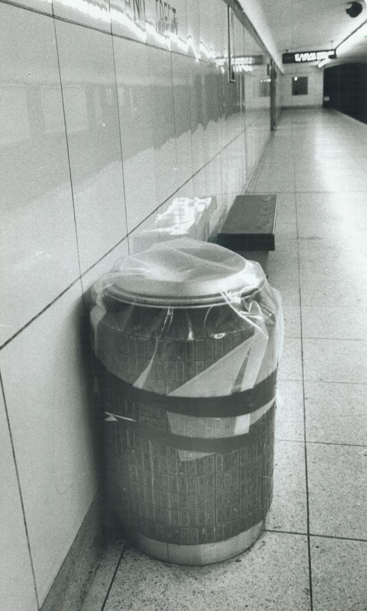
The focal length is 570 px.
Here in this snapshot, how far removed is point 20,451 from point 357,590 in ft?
3.89

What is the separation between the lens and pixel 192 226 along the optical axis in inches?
147

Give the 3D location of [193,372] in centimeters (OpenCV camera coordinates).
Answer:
(3, 20, 168)

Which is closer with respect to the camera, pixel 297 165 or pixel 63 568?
pixel 63 568

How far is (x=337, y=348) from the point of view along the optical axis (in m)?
3.54

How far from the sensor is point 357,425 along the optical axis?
8.92 ft

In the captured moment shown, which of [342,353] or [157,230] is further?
[342,353]

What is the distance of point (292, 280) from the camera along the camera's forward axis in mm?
4840

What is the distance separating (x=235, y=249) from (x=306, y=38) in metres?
15.2

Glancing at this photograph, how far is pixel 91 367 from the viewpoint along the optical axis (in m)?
1.99

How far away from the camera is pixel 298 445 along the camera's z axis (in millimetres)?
2600

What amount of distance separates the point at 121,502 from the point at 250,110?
843 centimetres

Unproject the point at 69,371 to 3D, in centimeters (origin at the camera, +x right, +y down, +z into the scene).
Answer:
(-36, 21, 179)

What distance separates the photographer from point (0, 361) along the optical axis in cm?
133

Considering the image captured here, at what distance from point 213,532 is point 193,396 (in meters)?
0.53

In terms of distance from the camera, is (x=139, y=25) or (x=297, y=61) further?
(x=297, y=61)

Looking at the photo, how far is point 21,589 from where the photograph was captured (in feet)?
4.77

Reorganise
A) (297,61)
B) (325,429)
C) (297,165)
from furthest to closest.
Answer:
(297,61) → (297,165) → (325,429)

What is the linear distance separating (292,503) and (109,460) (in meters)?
0.80

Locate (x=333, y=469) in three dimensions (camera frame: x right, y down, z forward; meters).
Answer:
(0.64, 0.70, 2.42)

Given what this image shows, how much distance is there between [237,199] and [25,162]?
478cm

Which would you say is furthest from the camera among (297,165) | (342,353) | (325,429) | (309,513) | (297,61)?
(297,61)

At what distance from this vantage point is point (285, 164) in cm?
1170
